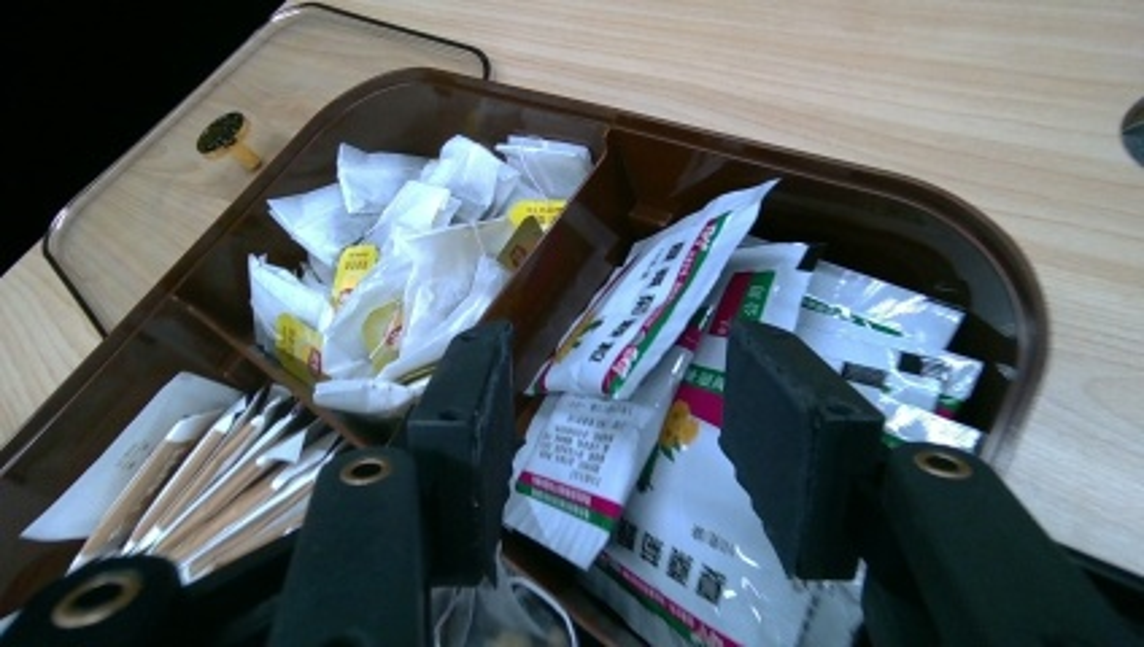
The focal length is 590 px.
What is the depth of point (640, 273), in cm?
18.1
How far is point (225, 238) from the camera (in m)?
0.23
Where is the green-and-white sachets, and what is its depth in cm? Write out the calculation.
Pixel: (648, 324)
Edge pixels: (576, 391), (739, 190)
Size in the image = sqrt((739 - 576)^2 + (391 - 190)^2) = 259 px
Physical size ≈ 7.6 cm
Depth = focal length * physical size / size in the image = 590 * 7.6 / 259 = 17.3 cm
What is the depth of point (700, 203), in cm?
19.3
